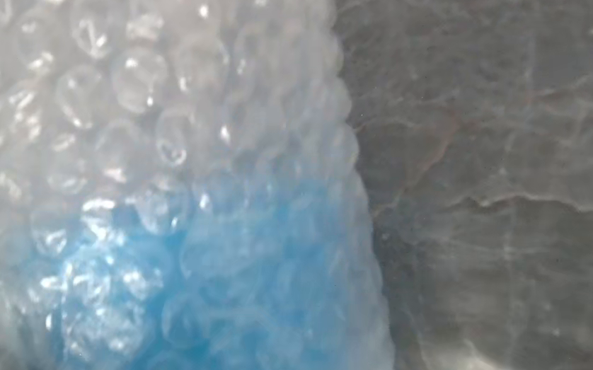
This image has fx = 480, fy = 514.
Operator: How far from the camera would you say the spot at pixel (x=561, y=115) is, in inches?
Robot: The camera is 4.3in from the spot at pixel (x=561, y=115).
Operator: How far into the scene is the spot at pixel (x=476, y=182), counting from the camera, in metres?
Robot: Approximately 0.118m.
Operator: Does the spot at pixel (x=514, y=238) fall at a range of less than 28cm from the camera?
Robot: Yes
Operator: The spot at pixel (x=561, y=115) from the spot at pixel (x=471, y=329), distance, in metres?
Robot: ~0.049m
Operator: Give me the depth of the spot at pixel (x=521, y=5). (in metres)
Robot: Its depth is about 0.110m.
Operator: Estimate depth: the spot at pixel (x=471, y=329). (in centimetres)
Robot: Looks like 12.2cm.
